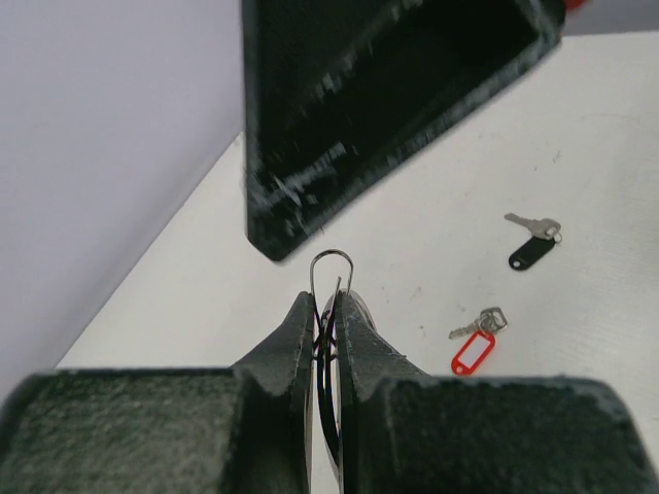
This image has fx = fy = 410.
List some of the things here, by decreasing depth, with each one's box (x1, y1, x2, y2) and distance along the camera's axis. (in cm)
1. key with black tag: [506, 213, 562, 271], 38.4 cm
2. key with red tag: [451, 330, 496, 376], 35.8 cm

